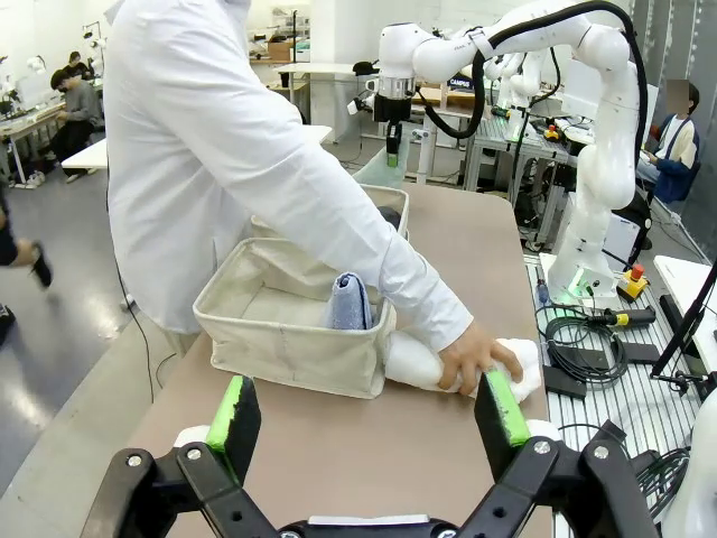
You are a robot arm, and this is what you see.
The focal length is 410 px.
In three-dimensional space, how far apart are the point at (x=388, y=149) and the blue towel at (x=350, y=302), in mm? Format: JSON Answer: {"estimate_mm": 581}
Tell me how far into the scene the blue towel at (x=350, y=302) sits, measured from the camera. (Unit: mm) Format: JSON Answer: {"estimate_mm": 490}
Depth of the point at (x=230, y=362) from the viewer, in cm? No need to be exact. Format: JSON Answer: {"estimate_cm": 61}
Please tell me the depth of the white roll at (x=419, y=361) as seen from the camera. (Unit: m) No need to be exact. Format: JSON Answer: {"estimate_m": 0.57}
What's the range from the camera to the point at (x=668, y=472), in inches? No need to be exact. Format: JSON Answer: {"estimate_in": 21}
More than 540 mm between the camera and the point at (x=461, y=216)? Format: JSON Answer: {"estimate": true}
